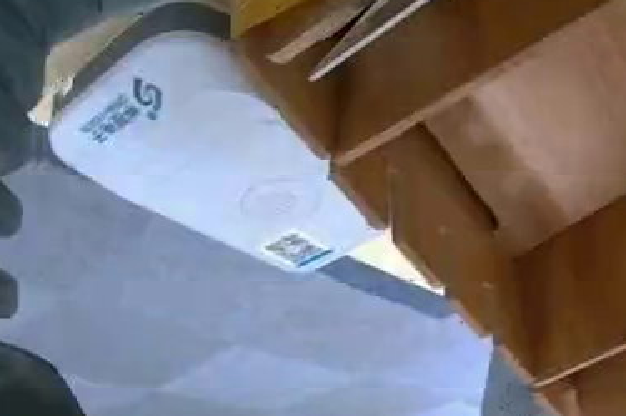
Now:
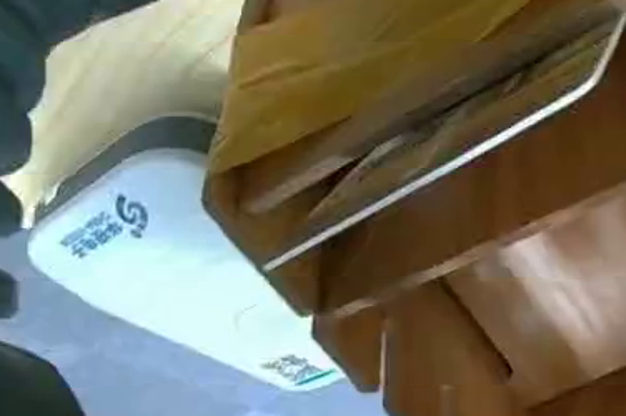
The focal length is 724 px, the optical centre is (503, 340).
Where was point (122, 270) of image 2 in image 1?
[139, 153]
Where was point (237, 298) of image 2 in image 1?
[240, 179]
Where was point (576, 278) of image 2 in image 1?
[550, 126]
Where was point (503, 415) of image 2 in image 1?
[493, 261]
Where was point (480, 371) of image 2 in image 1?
[470, 221]
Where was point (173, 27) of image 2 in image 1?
out of view
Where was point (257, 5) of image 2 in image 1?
out of view
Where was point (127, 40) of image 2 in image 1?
out of view
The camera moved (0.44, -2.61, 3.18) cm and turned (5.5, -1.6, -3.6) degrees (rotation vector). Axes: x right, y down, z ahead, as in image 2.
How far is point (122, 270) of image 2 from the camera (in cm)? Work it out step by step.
Match in image 1: (139, 153)
Lens distortion: small
Without the rotation = (139, 153) rotated by (-5.5, 1.6, 3.6) degrees = (181, 207)
Disparity in y = 207 − 270 = -63 px
Pixels from centre = 207 − 340 = -133 px
Depth = (focal length × move down − pixels from centre × move ahead) / disparity = (724 × (-2.61) − (-133) × 3.18) / (-63) = (-1889.64 − (-422.94)) / (-63) = -1466.7 / (-63) = 23.3 cm
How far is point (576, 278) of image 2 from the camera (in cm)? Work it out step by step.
Match in image 1: (550, 126)
Lens distortion: small
Without the rotation = (550, 126) rotated by (-5.5, 1.6, 3.6) degrees = (580, 203)
Disparity in y = 203 − 278 = -75 px
Pixels from centre = 203 − 340 = -137 px
Depth = (focal length × move down − pixels from centre × move ahead) / disparity = (724 × (-2.61) − (-137) × 3.18) / (-75) = (-1889.64 − (-435.66)) / (-75) = -1453.98 / (-75) = 19.4 cm
